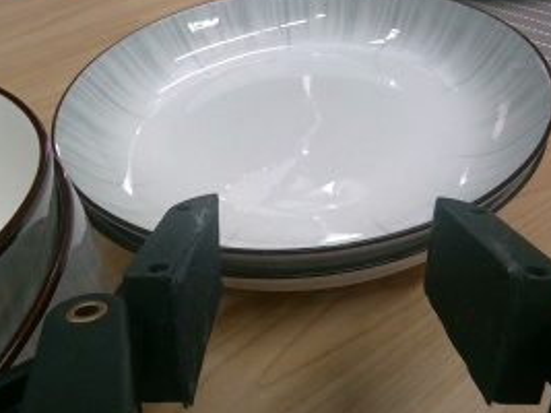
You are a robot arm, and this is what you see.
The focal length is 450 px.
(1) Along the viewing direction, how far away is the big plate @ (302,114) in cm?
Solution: Depth: 20 cm.
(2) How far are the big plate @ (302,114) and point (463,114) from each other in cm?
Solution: Looks like 7 cm.
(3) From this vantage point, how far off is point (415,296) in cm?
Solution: It's roughly 14 cm from the lens.
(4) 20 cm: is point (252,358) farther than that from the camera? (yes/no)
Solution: No.
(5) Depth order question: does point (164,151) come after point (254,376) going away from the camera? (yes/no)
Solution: Yes.
